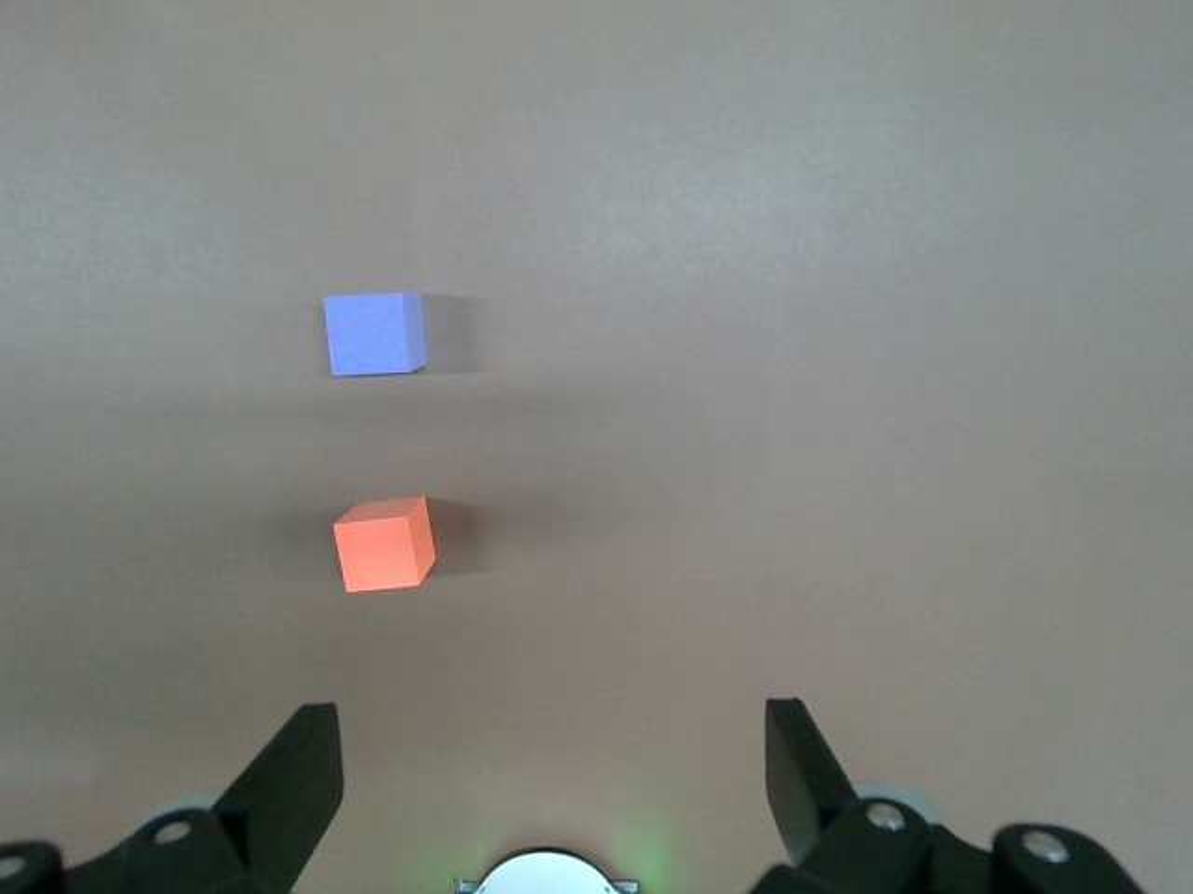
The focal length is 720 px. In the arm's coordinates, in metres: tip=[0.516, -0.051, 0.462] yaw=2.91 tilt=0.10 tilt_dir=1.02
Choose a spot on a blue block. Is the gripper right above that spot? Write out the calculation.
Blue block: at (375, 330)
Where the gripper would land: (600, 405)
Gap right in the image ≈ -0.168 m
Gap up in the image ≈ 0.068 m
Image right, in the arm's axes = (cos(yaw), sin(yaw)) = (cos(2.91), sin(2.91)) = (-0.973, 0.230)
Image up, in the arm's axes = (-sin(yaw), cos(yaw)) = (-0.230, -0.973)
Move = gap right × image right + gap up × image up = -0.168 × (-0.973, 0.230) + 0.068 × (-0.230, -0.973) = (0.148, -0.105) m
Goal = tip + move = (0.516, -0.051) + (0.148, -0.105) = (0.664, -0.156) m
Distance to move = √(0.148² + (-0.105)²) = 0.181 m
Lined up (within 0.02 m)? 0.181 ≥ 0.02, so no
